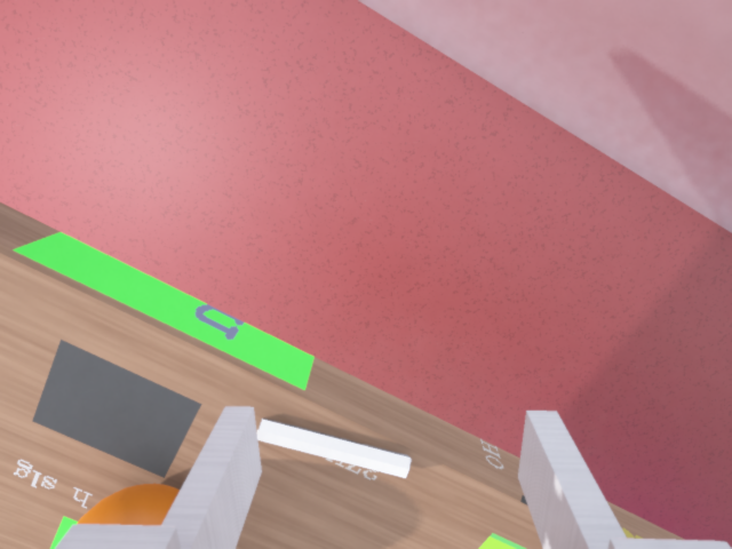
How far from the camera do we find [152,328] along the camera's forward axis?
0.169 metres

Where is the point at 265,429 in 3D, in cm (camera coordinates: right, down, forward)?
(-3.9, 6.0, 17.5)

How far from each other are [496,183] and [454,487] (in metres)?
0.787

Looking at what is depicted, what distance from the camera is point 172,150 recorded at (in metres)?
0.895

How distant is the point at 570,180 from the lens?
34.96 inches

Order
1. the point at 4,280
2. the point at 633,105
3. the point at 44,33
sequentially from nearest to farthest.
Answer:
the point at 4,280, the point at 633,105, the point at 44,33

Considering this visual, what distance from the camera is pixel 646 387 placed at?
3.410 ft

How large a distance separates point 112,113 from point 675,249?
1160 millimetres

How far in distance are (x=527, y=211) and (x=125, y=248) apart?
2.787 ft

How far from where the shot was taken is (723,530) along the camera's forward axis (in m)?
1.176

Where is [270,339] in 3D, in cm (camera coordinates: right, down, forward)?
(-4.2, 2.8, 19.7)

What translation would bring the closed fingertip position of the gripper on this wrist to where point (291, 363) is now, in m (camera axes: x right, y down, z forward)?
(-0.037, -0.004, 0.077)

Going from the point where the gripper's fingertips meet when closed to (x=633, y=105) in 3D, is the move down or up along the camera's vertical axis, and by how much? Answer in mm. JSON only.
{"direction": "up", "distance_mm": 230}

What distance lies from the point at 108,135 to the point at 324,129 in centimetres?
42.8

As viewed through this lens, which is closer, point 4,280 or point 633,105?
point 4,280

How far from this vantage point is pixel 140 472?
0.633 feet

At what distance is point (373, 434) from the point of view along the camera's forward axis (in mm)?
182

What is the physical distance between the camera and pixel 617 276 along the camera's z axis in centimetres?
95.1

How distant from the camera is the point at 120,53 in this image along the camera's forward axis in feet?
2.749

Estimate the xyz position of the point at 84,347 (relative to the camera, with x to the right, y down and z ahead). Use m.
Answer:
(-0.108, 0.028, 0.173)

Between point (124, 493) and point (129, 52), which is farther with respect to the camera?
point (129, 52)

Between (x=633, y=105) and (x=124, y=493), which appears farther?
(x=633, y=105)

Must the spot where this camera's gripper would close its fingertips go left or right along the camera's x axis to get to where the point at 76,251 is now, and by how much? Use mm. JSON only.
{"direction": "left", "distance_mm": 122}

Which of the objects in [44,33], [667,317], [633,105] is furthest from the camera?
[667,317]

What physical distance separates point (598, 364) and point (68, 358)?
1.079 m

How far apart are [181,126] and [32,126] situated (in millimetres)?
297

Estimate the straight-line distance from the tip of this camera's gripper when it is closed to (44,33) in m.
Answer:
1.053
